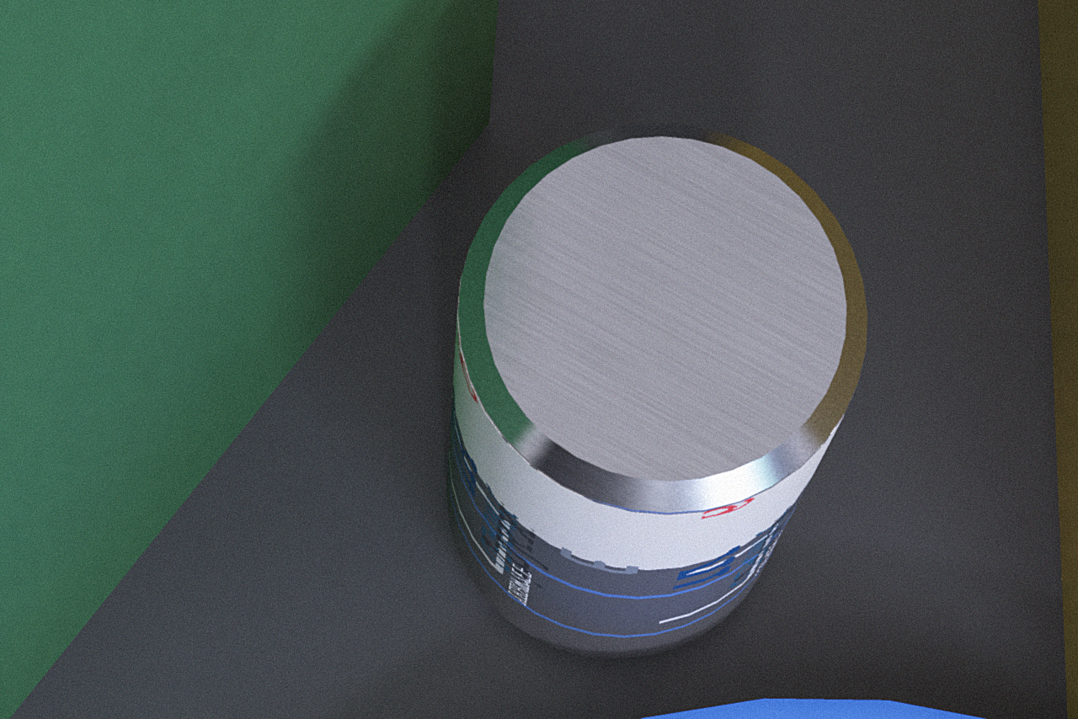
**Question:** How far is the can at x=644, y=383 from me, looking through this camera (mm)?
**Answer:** 446 millimeters.

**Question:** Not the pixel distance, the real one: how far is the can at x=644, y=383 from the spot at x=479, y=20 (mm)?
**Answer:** 111 millimeters.

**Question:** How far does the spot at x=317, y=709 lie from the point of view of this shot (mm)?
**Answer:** 551 millimeters.

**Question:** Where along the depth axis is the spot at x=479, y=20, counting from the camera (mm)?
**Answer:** 529 millimeters.

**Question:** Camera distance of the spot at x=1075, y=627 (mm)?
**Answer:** 552 millimeters.

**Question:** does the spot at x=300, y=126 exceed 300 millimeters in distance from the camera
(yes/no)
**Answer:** Yes.

